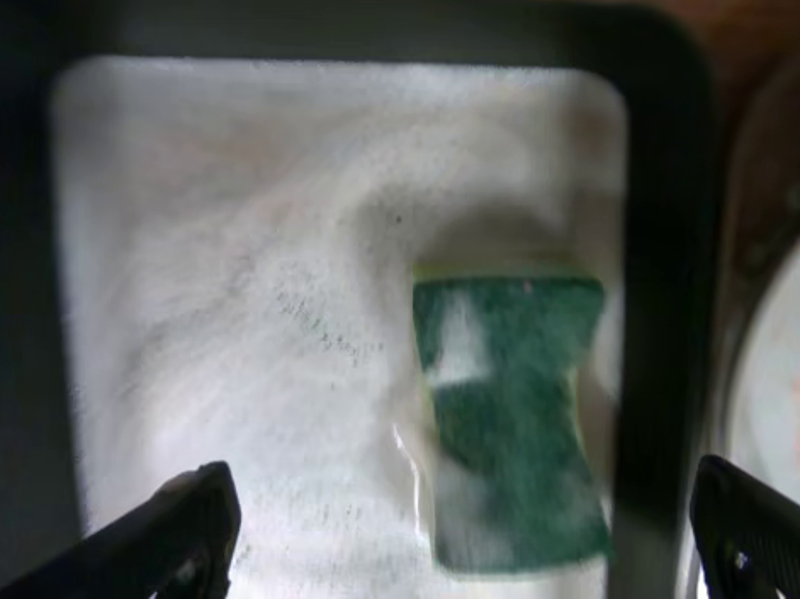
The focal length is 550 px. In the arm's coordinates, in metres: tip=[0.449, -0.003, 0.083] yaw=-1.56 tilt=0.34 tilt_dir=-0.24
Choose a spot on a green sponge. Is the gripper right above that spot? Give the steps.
Green sponge: pixel (503, 326)
Spot straight below the gripper: (445, 389)
Offset right in the image: about 0.016 m
Offset up in the image: about 0.018 m
Image right, in the arm's axes = (cos(yaw), sin(yaw)) = (cos(-1.56), sin(-1.56)) = (0.011, -1.000)
Image up, in the arm's axes = (-sin(yaw), cos(yaw)) = (1.000, 0.011)
Move = offset right * image right + offset up * image up = 0.016 * (0.011, -1.000) + 0.018 * (1.000, 0.011) = (0.018, -0.016) m
New position = tip + move = (0.449, -0.003) + (0.018, -0.016) = (0.467, -0.019) m
Distance to move = sqrt(0.018^2 + (-0.016)^2) = 0.024 m
Lined up (within 0.02 m)? 0.024 >= 0.02, so no
